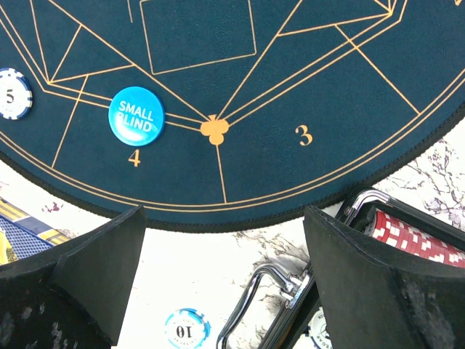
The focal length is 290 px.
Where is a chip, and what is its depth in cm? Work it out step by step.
Pixel: (15, 89)
Edges: (16, 70), (16, 119)
Span in the image = 119 - 70 = 49 px
True span ≈ 4.4 cm
Depth = focal length × true span / span in the image = 290 × 4.4 / 49 = 26.0 cm
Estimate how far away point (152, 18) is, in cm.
23.4
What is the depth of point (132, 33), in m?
0.238
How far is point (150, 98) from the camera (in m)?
0.239
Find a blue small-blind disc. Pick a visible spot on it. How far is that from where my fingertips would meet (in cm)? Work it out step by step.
Where the fingertips would meet: pixel (223, 214), depth ≈ 14.9 cm
Blue small-blind disc: pixel (136, 112), depth ≈ 24.2 cm
Forward = object depth - fingertip depth = 24.2 - 14.9 = 9.3 cm
Right of the fingertips ≈ -7.8 cm
Down from the fingertips ≈ -7.4 cm
Total distance = √(forward² + right² + down²) = √(9.3² + (-7.8)² + (-7.4)²) = 14.2 cm
